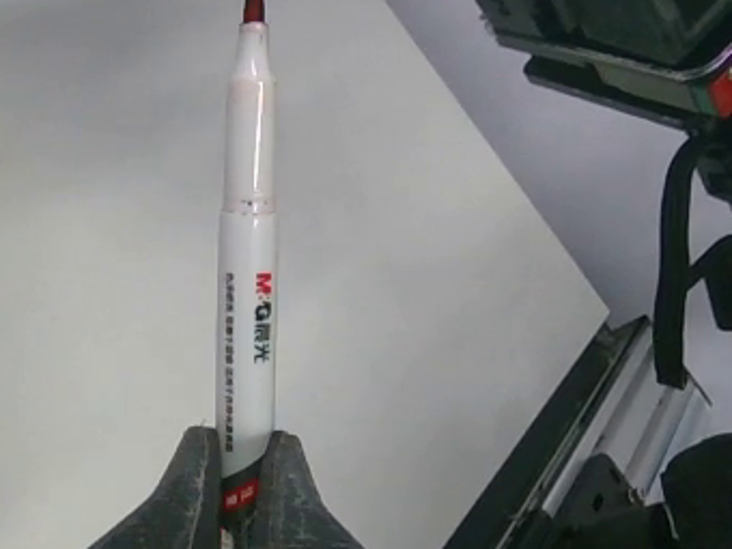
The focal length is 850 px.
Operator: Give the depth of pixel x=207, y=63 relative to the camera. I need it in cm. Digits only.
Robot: 49.2
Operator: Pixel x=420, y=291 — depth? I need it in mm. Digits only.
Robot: 527
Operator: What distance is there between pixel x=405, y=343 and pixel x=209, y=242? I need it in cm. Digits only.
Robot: 13.5
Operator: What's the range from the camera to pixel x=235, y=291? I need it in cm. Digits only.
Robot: 13.2
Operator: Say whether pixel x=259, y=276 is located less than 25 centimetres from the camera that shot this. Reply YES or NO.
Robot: YES
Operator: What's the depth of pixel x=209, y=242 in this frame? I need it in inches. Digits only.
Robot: 16.6
